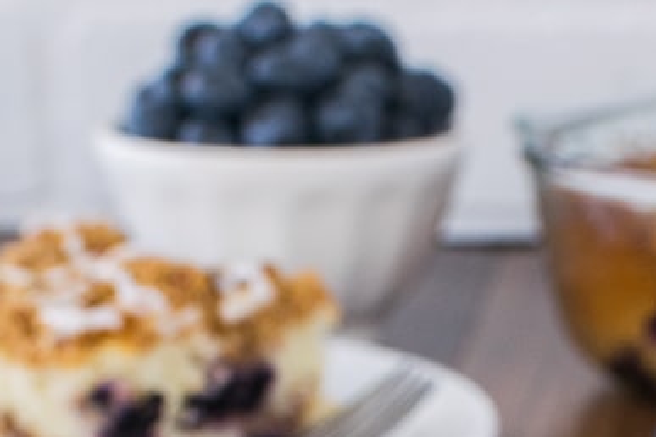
Input: how long the pile of fresh blueberry is (cm)? No need to be exact.
Output: 9
Input: Guess how far the pile of fresh blueberry is from the lens. I need it in cm. No need to be exact.
Output: 83
